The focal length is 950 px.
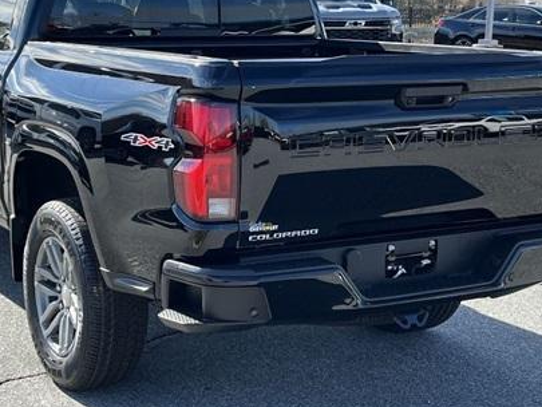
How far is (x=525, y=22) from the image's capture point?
82.1ft

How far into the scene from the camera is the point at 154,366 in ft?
14.6

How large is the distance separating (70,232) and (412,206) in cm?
139

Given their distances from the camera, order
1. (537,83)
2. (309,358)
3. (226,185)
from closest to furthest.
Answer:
(226,185) → (537,83) → (309,358)

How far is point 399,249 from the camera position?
12.0 feet

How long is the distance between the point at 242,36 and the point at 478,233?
2.02 m

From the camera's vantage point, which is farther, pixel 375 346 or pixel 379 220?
pixel 375 346

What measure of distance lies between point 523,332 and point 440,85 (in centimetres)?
199

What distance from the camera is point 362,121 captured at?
3501 millimetres

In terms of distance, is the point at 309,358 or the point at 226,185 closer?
the point at 226,185

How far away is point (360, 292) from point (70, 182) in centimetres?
149

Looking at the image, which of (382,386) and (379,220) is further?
(382,386)

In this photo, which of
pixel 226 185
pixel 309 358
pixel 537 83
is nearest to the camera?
pixel 226 185

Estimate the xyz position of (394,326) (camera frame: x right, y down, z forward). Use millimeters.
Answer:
(640, 637, 5038)

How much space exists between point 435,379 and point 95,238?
1.73 metres

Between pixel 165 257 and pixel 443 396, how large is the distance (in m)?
1.54

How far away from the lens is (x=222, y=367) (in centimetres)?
450

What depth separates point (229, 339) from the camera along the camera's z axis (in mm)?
4870

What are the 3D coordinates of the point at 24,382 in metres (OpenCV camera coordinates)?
(-1.09, 0.79, 4.22)

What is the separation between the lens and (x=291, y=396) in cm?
419

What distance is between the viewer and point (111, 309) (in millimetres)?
3847

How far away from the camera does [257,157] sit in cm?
331

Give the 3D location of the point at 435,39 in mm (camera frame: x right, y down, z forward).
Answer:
(4534, -4522, 26390)
